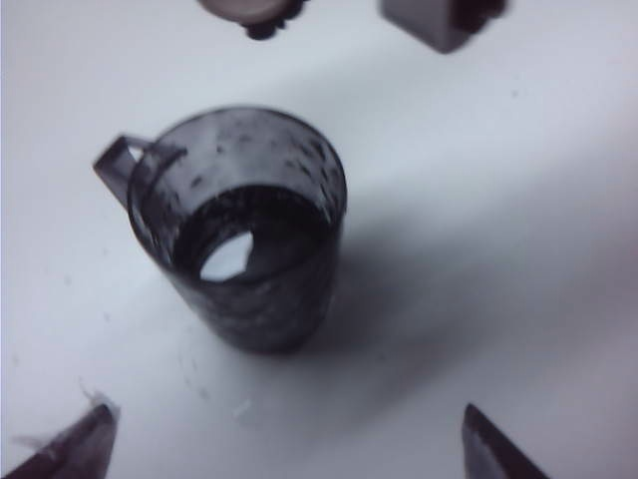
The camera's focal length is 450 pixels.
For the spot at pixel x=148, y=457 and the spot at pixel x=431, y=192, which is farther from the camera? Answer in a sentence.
The spot at pixel x=431, y=192 sits farther back.
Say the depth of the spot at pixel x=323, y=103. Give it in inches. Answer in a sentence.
It's 12.2 inches away.
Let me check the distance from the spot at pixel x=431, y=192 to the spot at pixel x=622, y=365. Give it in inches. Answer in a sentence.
My estimate is 5.4 inches.
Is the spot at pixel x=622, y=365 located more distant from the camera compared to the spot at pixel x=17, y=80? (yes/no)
no
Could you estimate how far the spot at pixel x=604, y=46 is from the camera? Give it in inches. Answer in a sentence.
I'd say 13.6 inches.
